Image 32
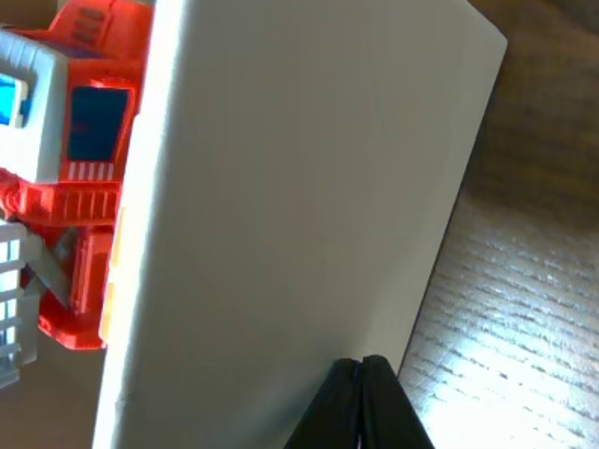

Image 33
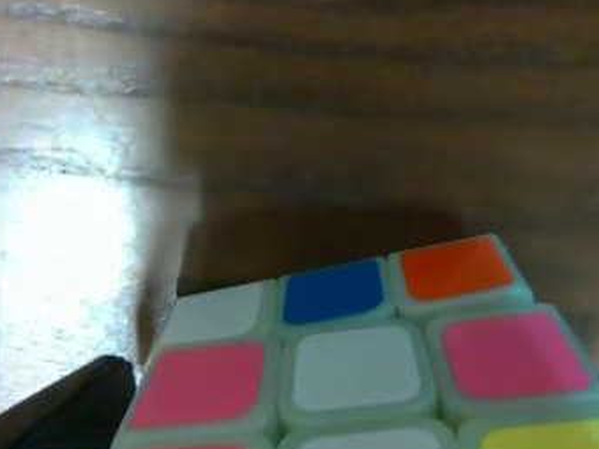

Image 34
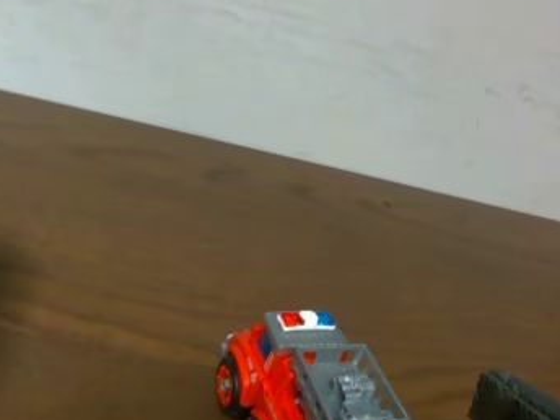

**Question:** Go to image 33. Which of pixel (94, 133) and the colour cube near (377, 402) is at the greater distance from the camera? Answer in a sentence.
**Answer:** Ranking pixel (94, 133) and the colour cube near (377, 402) by depth, the farther comes out as pixel (94, 133).

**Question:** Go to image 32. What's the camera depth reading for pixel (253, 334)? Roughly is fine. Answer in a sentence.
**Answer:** Looking through the camera, pixel (253, 334) is about 8 cm away.

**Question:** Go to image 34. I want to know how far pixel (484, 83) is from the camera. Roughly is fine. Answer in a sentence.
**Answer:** The range from the camera to pixel (484, 83) is 58 cm.

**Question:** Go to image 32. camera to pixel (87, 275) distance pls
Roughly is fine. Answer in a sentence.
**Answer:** Along the camera's viewing axis, pixel (87, 275) is 13 cm out.

